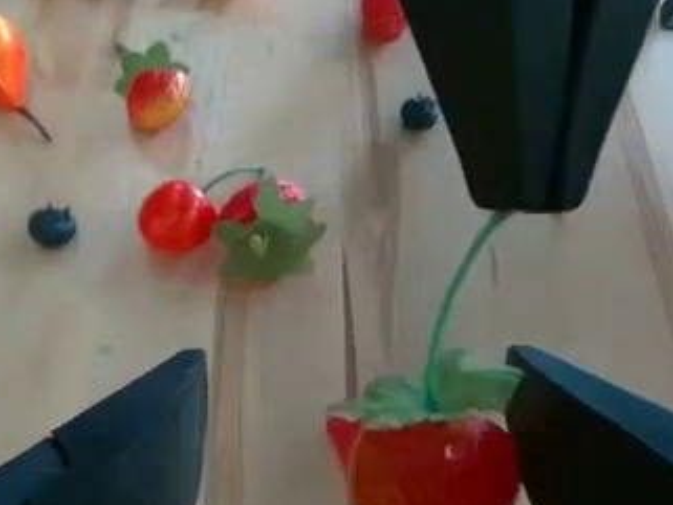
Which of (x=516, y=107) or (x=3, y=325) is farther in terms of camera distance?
(x=3, y=325)

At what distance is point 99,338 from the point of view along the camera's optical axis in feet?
0.70

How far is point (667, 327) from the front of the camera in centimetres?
24.9

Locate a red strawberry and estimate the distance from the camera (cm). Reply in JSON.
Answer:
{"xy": [426, 493], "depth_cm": 8.6}

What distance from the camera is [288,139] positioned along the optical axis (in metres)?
0.26

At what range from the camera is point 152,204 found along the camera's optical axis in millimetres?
221

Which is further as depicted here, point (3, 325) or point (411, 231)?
point (411, 231)

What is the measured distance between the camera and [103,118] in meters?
0.26

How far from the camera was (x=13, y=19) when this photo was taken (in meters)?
0.27

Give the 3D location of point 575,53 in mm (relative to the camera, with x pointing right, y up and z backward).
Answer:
(29, 25, -86)

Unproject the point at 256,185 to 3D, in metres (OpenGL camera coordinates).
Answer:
(-0.026, 0.021, -0.219)

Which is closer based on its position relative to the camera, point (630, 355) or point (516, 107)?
point (516, 107)

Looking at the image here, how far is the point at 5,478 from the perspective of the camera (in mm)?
63

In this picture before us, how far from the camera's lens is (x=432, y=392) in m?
0.09

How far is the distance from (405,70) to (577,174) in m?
0.21

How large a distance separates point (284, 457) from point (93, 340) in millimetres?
71

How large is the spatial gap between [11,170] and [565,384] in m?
0.21

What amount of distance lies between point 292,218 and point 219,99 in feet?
0.27
